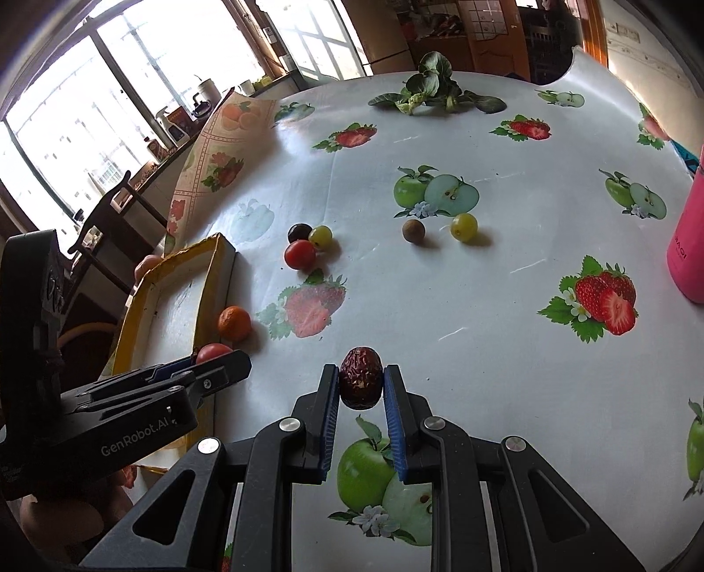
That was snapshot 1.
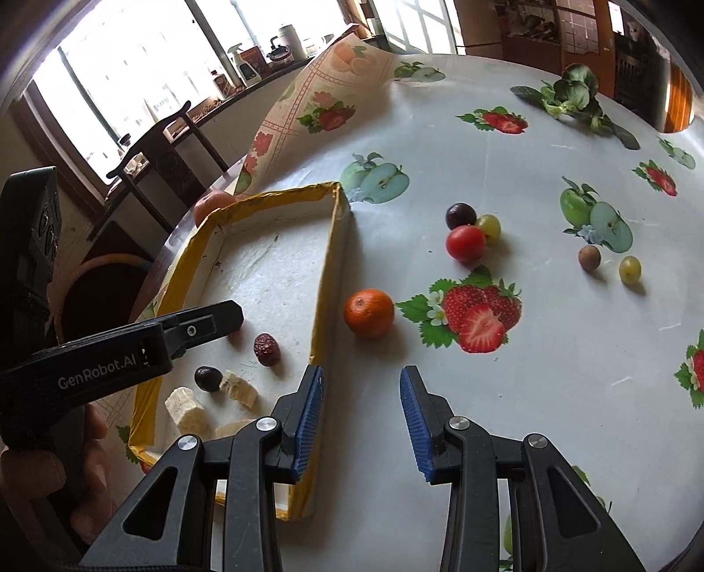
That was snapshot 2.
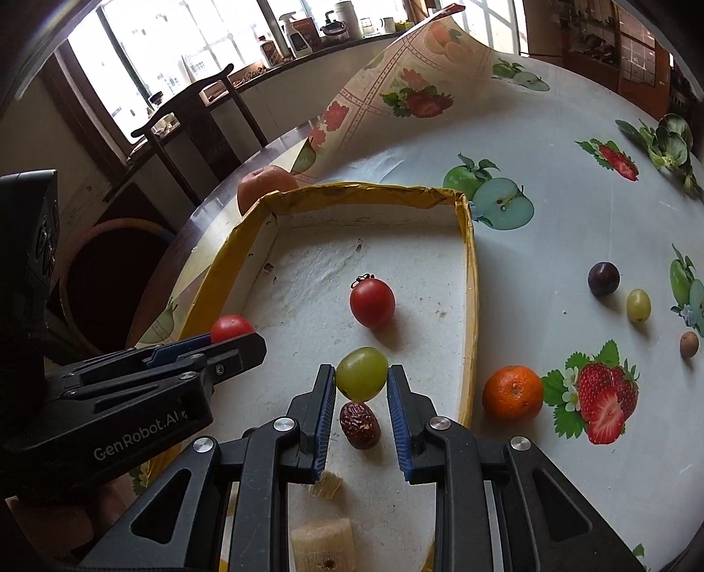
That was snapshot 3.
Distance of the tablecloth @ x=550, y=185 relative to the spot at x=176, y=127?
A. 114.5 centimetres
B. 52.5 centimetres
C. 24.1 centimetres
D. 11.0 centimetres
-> A
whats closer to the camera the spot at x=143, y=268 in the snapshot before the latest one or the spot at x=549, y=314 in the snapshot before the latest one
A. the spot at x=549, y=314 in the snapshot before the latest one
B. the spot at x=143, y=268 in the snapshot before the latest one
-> A
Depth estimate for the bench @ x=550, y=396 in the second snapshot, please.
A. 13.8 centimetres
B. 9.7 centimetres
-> A
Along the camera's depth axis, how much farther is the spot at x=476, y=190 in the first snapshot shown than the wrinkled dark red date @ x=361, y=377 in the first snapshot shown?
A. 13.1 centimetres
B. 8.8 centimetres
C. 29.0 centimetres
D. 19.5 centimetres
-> A
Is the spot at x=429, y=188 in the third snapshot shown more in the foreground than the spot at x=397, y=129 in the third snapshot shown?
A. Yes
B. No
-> A
